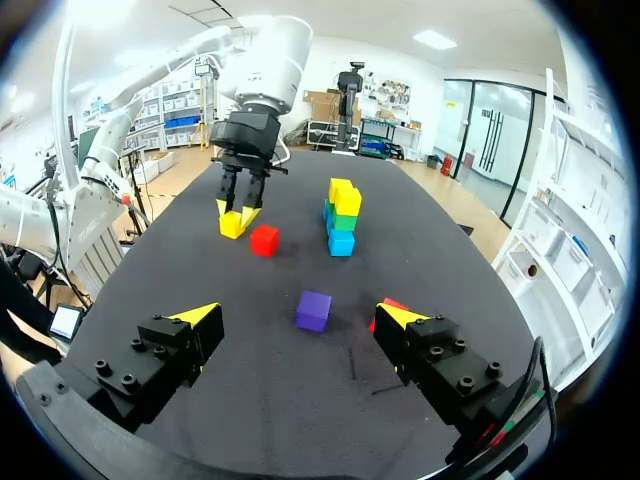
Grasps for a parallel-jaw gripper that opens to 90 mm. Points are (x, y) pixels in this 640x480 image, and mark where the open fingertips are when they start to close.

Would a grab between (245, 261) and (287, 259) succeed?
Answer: No

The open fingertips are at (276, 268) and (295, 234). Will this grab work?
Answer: No

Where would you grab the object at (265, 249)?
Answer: [[249, 240], [282, 250]]

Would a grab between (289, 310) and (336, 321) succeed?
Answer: Yes

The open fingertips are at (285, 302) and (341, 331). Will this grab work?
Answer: Yes

